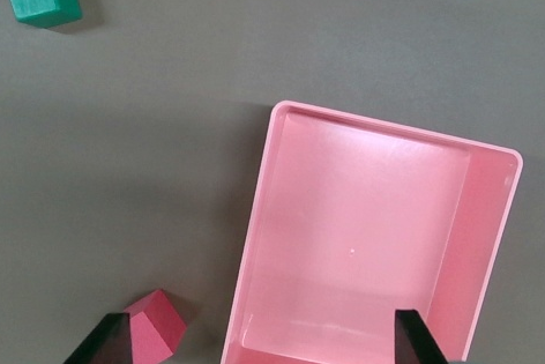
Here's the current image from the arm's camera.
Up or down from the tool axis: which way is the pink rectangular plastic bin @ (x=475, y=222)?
down
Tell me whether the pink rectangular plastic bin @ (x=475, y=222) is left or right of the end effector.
right
